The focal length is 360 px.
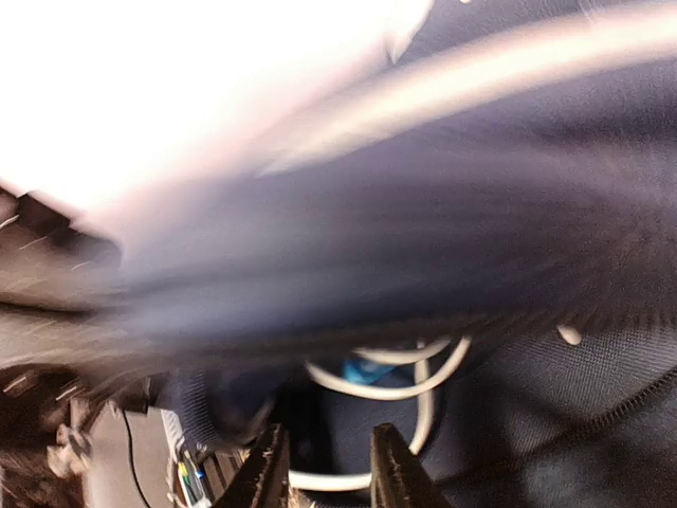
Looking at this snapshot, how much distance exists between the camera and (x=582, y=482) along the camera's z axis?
0.077 meters

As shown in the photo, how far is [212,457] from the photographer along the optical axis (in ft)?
1.253

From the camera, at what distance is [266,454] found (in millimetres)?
76

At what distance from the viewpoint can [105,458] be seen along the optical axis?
560 mm

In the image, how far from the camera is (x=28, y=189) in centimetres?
11.5

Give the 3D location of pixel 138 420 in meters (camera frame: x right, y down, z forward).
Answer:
(-0.335, 0.290, 0.528)

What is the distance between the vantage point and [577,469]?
0.079 metres

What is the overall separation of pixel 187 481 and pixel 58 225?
41.4 cm

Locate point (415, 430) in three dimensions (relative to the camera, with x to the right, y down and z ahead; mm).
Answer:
(32, 65, 121)

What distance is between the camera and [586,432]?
0.270 ft

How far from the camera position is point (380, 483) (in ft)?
0.229

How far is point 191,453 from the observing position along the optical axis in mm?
405

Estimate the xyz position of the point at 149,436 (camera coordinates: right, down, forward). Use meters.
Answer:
(-0.291, 0.294, 0.487)
